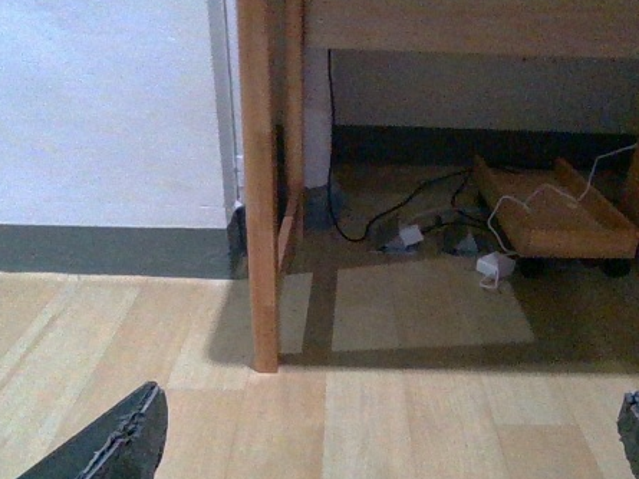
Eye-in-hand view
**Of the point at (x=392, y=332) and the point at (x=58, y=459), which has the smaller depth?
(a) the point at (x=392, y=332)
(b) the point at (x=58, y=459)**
(b) the point at (x=58, y=459)

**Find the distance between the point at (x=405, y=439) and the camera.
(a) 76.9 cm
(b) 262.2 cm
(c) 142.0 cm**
(a) 76.9 cm

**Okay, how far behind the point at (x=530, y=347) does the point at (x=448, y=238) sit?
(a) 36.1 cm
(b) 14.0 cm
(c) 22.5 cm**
(a) 36.1 cm

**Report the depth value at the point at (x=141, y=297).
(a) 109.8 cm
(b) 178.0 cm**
(a) 109.8 cm

